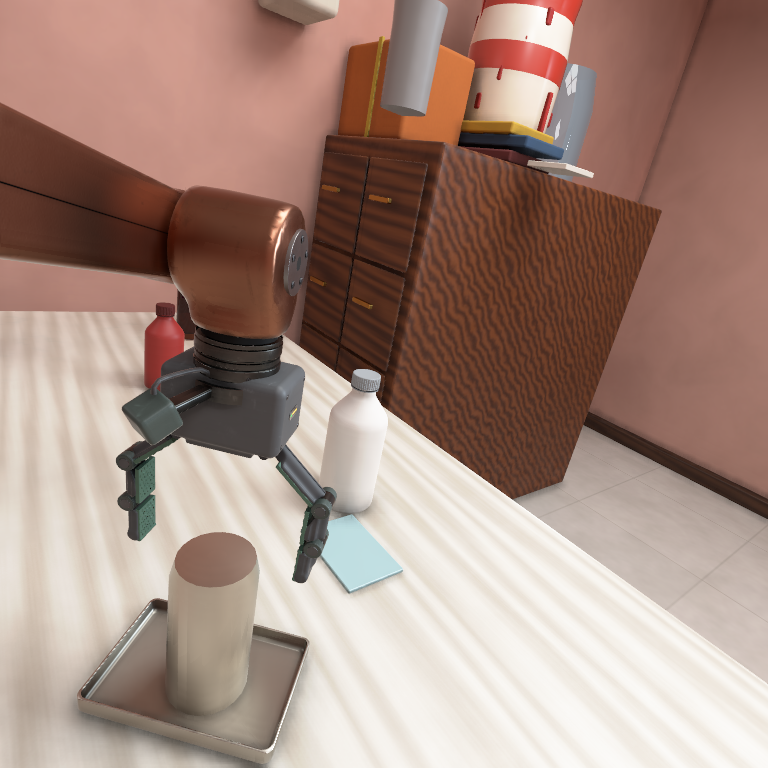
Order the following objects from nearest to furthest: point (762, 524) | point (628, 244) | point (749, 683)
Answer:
point (749, 683) < point (628, 244) < point (762, 524)

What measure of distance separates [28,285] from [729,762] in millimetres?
1799

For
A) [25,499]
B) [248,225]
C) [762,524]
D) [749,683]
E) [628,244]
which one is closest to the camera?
[248,225]

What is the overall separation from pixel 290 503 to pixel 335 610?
0.214 meters

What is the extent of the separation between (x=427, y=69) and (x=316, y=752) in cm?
112.6

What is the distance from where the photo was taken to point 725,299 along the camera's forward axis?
2.830 m

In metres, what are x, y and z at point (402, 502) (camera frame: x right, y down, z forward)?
(0.031, 0.198, 0.820)

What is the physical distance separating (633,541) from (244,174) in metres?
2.250

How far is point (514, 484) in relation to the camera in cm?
234.4

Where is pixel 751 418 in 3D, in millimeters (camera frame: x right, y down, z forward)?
(2084, 196, 2777)

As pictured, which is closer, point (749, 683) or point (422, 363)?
point (749, 683)

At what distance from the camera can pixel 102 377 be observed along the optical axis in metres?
1.044

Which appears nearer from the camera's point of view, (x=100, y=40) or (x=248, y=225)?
(x=248, y=225)

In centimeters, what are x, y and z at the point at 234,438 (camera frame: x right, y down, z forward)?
(-11.0, 4.0, 36.1)

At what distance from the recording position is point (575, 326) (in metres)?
2.108

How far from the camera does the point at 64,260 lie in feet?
0.762

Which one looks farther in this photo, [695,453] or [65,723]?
[695,453]

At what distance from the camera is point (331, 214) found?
176.8cm

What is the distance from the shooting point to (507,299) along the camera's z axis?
1.760 m

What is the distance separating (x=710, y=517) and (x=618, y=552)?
2.736 feet

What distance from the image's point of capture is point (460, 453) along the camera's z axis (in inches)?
77.48

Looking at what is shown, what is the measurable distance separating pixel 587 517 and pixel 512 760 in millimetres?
2125

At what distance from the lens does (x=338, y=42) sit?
5.491 ft
